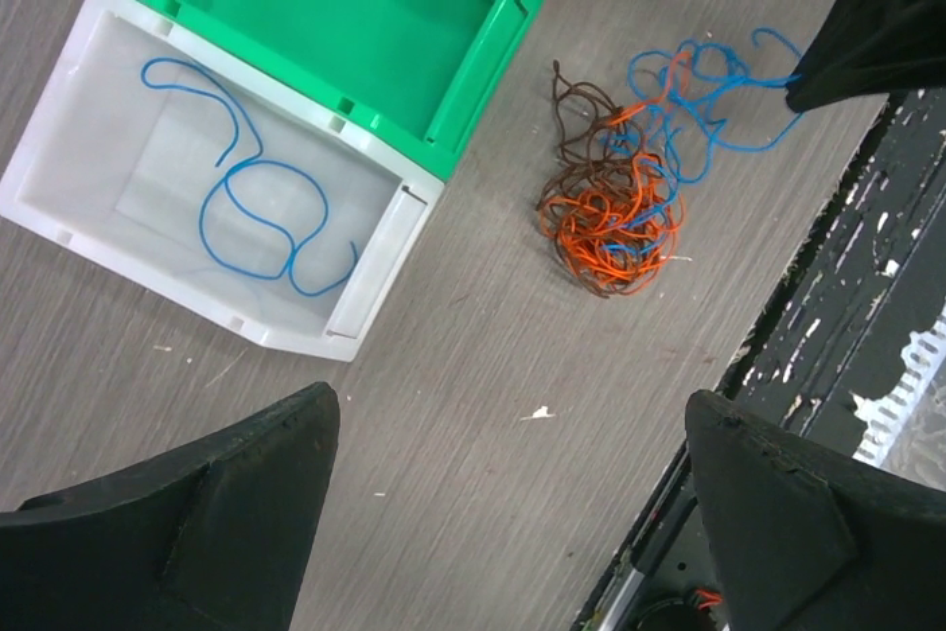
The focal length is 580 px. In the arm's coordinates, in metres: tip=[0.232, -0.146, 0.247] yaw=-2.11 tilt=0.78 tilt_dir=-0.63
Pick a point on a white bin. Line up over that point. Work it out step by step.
White bin: pixel (113, 175)
Where the gripper would land: (485, 318)
Error right in the picture ≈ -0.213 m
Error up in the picture ≈ 0.086 m
Picture right, in the arm's axes = (cos(yaw), sin(yaw)) = (cos(-2.11), sin(-2.11)) = (-0.513, -0.858)
Picture up, in the arm's axes = (-sin(yaw), cos(yaw)) = (0.858, -0.513)
Move = error right × picture right + error up × picture up = -0.213 × (-0.513, -0.858) + 0.086 × (0.858, -0.513) = (0.183, 0.139) m
New position = tip + move = (0.232, -0.146) + (0.183, 0.139) = (0.415, -0.007) m
Length of the move = √(0.183² + 0.139²) = 0.230 m
Already lined up (within 0.02 m)? 0.230 ≥ 0.02, so no
